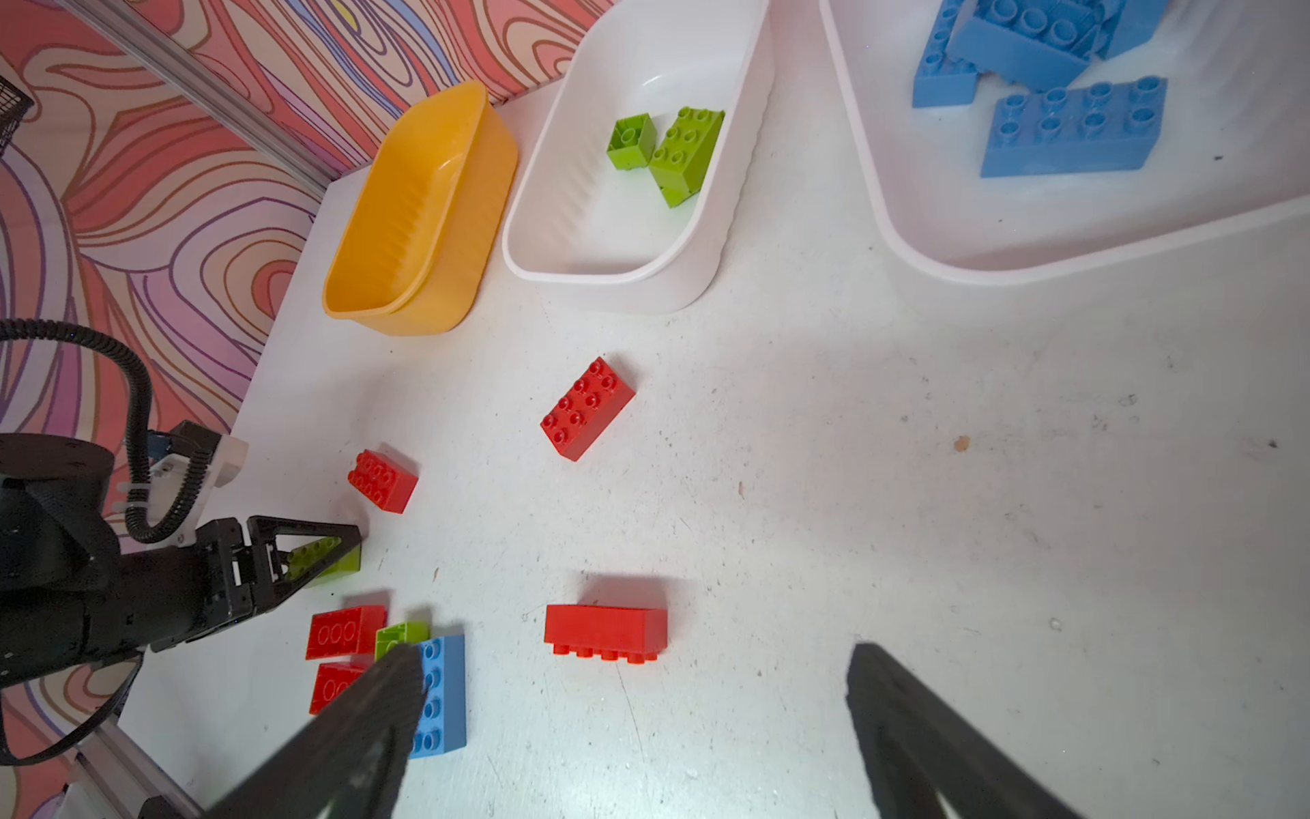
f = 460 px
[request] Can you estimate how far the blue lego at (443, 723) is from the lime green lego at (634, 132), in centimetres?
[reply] The distance is about 42.2 cm.
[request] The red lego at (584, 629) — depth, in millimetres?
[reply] Estimated at 252 mm.
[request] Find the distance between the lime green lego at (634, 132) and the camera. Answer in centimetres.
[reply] I'd say 37.1 cm.
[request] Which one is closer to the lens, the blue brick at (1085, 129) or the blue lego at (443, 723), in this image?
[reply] The closer one is the blue brick.
